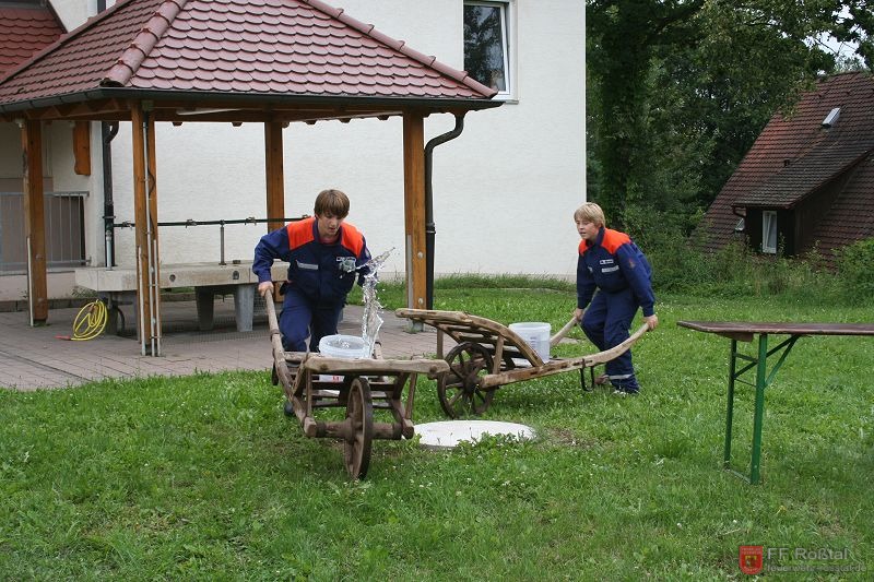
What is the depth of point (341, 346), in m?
7.34
